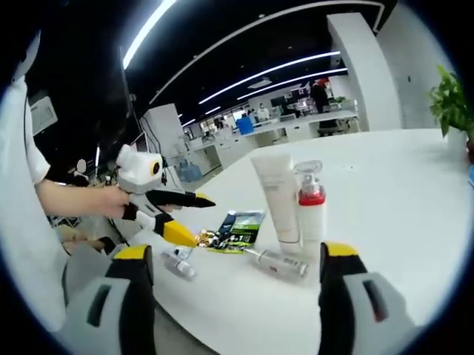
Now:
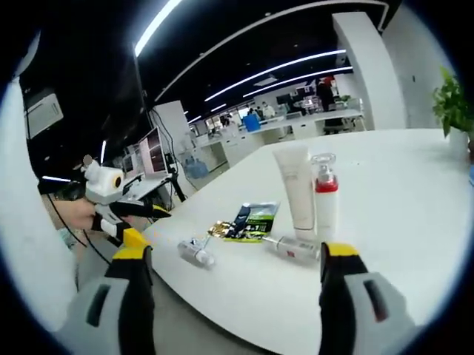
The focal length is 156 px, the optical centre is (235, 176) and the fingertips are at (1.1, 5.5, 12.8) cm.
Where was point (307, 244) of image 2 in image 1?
[291, 259]
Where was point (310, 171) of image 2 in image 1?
[293, 182]
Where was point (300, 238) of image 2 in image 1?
[285, 251]
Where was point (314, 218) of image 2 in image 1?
[299, 230]
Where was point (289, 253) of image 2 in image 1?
[272, 268]
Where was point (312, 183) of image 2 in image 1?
[295, 194]
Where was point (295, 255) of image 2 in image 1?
[278, 270]
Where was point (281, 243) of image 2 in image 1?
[264, 257]
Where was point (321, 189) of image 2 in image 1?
[305, 202]
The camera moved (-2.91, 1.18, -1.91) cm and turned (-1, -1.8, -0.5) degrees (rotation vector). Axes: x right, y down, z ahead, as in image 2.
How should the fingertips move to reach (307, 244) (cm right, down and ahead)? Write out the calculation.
Match in image 1: (291, 259)
Lens distortion: too large to triangulate
Depth ≈ 22.9 cm
Right of the camera ≈ 12.4 cm
Down from the camera ≈ 11.7 cm
Offset = (right, down, depth) − fingertips = (12.4, 11.7, 22.9) − (1.1, 5.5, 12.8) = (11.3, 6.2, 10.1) cm
Between the fingers? no
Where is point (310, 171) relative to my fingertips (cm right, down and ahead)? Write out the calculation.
Match in image 1: (293, 182)
Lens distortion: too large to triangulate
Depth ≈ 21.9 cm
Right of the camera ≈ 11.5 cm
Down from the camera ≈ -0.7 cm
Offset = (right, down, depth) − fingertips = (11.5, -0.7, 21.9) − (1.1, 5.5, 12.8) = (10.4, -6.2, 9.1) cm
Between the fingers? no
